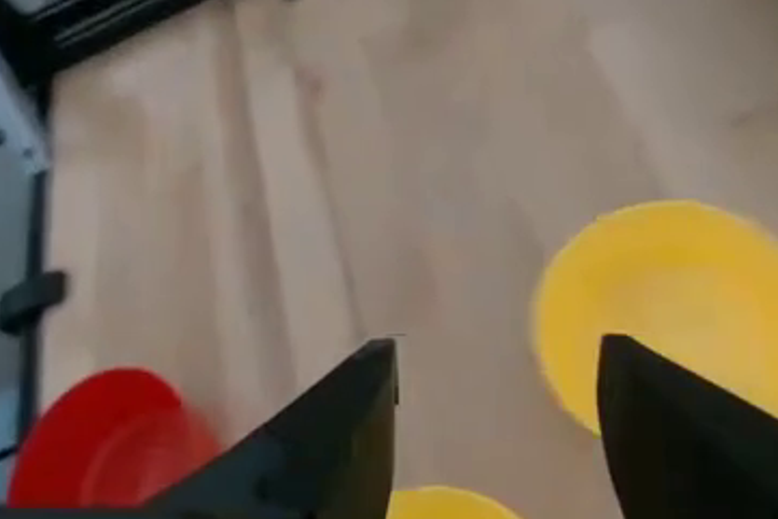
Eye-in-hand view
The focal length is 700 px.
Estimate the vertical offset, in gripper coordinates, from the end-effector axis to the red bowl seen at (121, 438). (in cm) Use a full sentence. The gripper's vertical error to the red bowl seen at (121, 438), expressed in its own frame, is 20.3 centimetres down.
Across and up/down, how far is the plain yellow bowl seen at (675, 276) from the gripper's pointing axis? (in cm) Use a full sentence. Aligning the claw with the plain yellow bowl seen at (675, 276) in the gripper's own frame takes 11.7 centimetres right and 8.4 centimetres down.
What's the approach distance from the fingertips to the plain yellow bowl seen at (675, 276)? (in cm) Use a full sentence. To be level with the plain yellow bowl seen at (675, 276), the gripper must still advance 23.0 centimetres.
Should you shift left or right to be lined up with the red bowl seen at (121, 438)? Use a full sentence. To center on the red bowl seen at (121, 438), the arm must translate left.
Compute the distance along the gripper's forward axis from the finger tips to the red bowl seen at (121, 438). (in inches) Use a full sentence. The approach depth from the fingertips to the red bowl seen at (121, 438) is about 10.1 inches.
